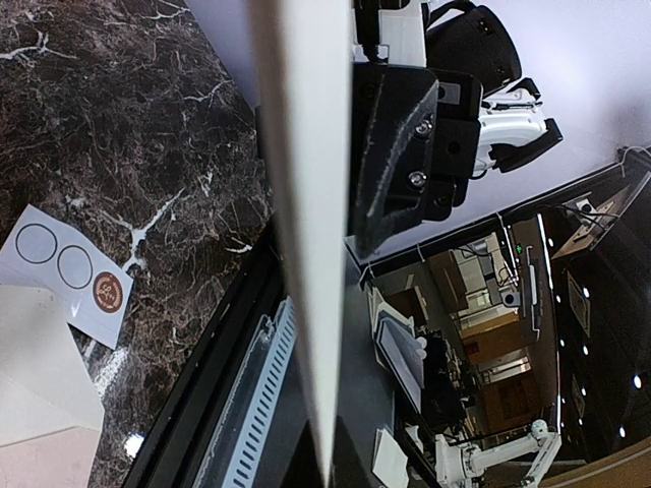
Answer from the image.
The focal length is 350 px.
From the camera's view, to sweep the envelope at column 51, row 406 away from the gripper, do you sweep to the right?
No.
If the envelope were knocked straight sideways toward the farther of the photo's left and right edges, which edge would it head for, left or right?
Right.
